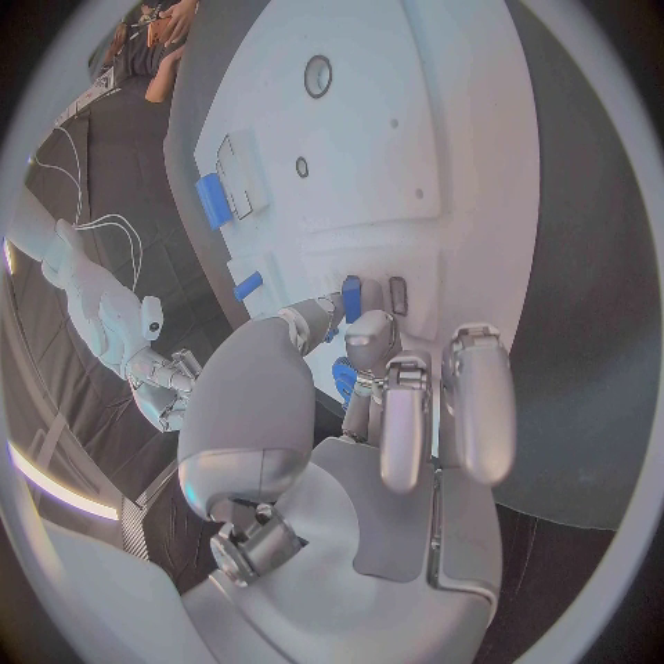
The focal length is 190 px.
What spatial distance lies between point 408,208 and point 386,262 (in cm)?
3.3

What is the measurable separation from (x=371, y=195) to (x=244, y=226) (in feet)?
0.637

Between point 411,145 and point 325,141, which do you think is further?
point 325,141

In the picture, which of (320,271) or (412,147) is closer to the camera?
(412,147)

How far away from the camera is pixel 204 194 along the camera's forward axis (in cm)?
18.8

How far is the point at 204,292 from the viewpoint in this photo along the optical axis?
988mm

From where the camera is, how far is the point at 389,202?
0.299ft

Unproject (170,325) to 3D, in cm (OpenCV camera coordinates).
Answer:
(-93.4, -3.9, 84.1)

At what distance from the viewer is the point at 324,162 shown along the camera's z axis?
3.97 inches

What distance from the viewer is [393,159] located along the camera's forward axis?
7.7 centimetres

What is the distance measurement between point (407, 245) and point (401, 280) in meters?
0.018

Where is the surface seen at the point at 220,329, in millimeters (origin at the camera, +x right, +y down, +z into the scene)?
(-788, -25, 1171)

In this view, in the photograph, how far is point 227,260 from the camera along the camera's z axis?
0.344 meters

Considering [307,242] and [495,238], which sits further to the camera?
[307,242]

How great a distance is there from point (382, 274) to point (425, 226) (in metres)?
0.039

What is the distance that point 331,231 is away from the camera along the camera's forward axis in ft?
0.446

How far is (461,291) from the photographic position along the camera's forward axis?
3.76 inches

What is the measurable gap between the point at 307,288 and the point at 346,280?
71 mm

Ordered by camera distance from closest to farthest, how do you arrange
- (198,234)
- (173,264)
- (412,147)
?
(412,147), (198,234), (173,264)

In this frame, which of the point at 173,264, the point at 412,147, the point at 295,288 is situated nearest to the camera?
the point at 412,147

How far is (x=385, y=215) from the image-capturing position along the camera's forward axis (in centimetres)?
9.7

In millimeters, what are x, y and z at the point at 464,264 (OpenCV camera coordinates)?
(71, -31, 87)

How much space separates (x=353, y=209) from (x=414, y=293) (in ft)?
0.187
